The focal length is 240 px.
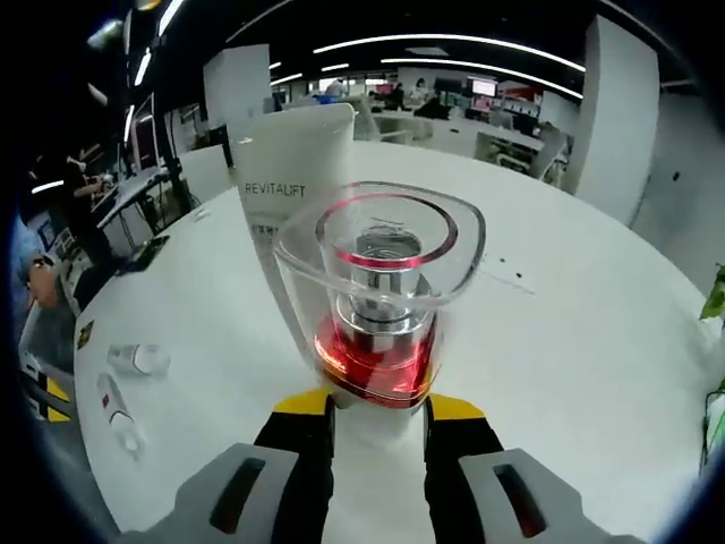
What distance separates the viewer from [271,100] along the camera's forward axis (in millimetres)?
2601

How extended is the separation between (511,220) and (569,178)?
2.367 metres

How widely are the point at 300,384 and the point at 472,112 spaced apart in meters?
5.129

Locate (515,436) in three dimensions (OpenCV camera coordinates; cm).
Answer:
(11.5, 12.7, 14.5)

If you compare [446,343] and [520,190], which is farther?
[520,190]

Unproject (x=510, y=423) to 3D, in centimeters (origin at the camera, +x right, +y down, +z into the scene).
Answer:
(11.2, 11.8, 15.4)

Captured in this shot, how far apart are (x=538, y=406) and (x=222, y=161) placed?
2193 millimetres

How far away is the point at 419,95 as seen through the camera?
3.693 metres

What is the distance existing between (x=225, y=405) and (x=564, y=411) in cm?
31.4

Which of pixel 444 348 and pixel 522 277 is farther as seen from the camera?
pixel 522 277

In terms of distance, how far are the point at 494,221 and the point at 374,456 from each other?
0.403 meters

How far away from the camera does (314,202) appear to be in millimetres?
73

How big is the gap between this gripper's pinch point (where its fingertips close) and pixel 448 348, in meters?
0.101

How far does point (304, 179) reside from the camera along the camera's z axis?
0.228 feet

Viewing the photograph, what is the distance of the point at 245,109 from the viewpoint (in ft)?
9.441

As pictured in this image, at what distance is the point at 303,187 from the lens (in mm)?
71

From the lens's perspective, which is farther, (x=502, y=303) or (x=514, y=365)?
(x=502, y=303)

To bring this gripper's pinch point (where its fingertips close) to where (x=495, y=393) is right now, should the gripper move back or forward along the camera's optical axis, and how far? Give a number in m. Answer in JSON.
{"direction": "forward", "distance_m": 0.048}

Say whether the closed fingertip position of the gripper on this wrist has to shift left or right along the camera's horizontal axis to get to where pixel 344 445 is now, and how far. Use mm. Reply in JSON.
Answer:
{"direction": "left", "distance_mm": 35}

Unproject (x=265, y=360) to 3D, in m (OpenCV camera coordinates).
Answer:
(-0.104, 0.072, 0.200)

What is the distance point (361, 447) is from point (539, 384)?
171 millimetres

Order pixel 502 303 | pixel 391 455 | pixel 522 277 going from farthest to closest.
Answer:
pixel 522 277 > pixel 502 303 > pixel 391 455

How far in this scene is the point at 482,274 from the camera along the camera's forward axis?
285 mm

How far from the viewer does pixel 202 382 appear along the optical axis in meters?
0.175

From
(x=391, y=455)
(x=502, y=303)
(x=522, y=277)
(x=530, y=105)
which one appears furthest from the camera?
(x=530, y=105)

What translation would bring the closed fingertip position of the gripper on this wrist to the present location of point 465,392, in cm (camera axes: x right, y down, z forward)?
(6.3, 3.7, 5.1)

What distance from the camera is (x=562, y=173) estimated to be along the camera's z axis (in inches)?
68.39
